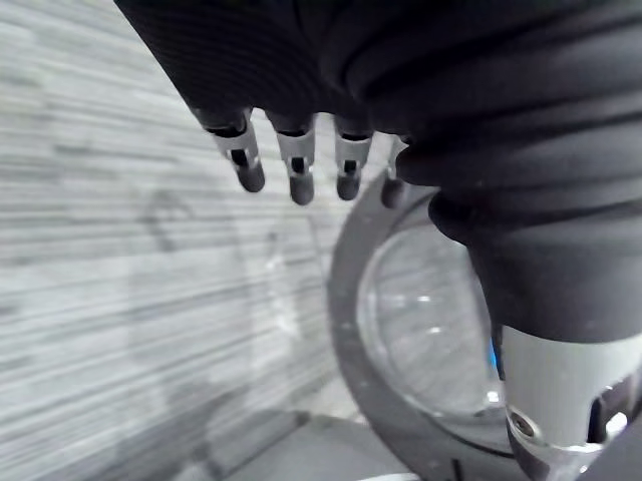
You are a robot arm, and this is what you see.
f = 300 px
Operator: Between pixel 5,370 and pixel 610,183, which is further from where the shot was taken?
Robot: Looks like pixel 5,370.
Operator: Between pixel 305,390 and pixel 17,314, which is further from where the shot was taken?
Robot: Looks like pixel 305,390.
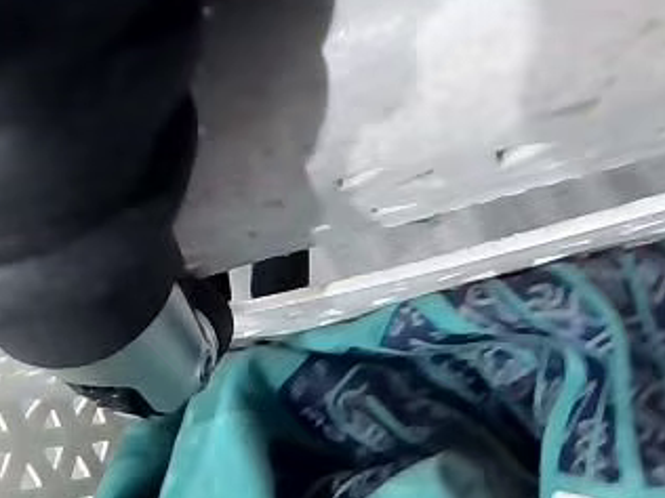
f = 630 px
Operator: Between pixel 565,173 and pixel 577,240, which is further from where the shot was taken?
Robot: Looks like pixel 577,240.
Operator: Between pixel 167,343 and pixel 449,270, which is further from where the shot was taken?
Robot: Looks like pixel 449,270.
